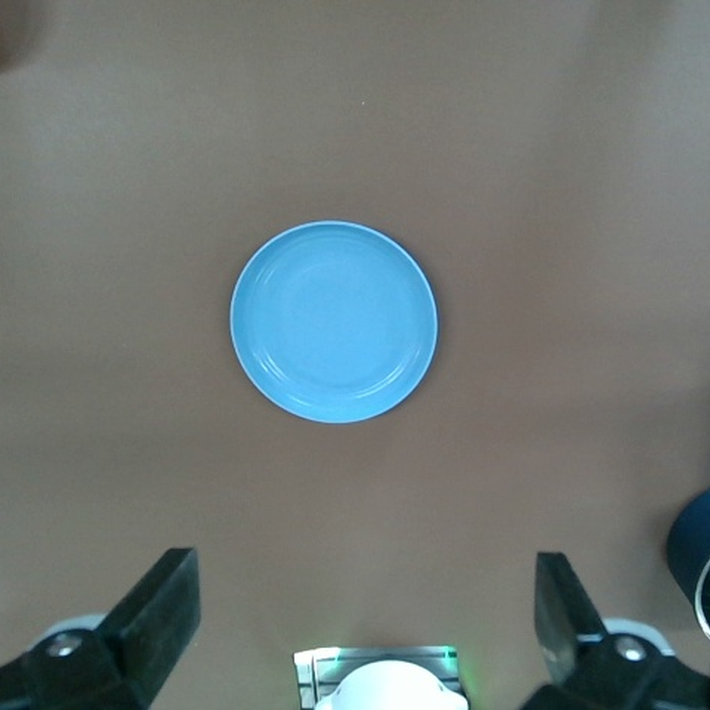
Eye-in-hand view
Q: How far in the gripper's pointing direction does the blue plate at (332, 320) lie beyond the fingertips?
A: 410 millimetres
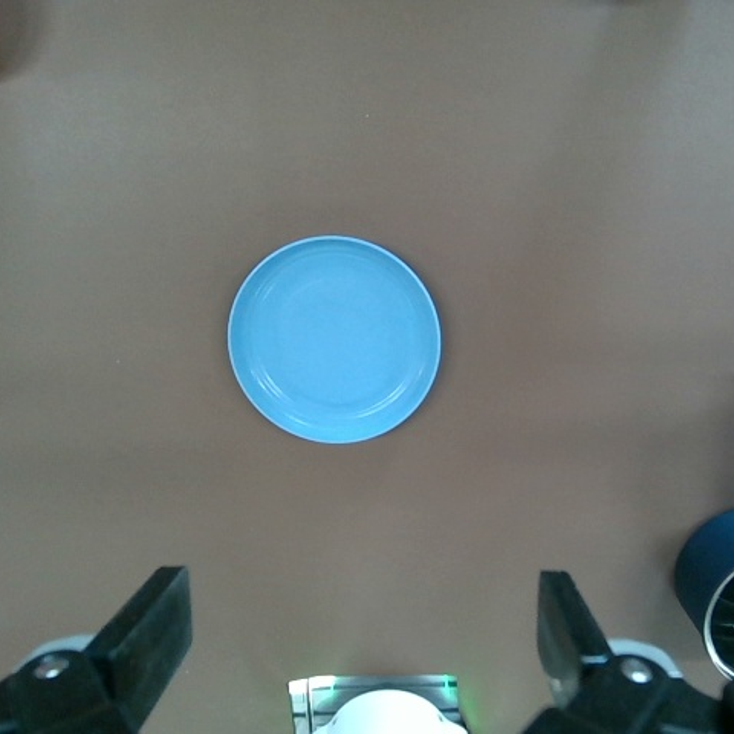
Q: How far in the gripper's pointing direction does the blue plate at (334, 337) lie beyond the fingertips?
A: 412 millimetres
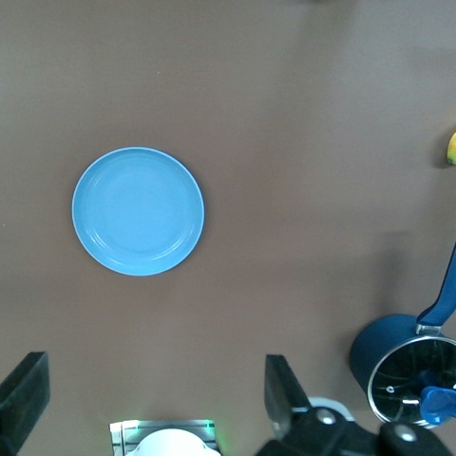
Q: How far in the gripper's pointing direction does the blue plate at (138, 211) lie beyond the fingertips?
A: 413 millimetres
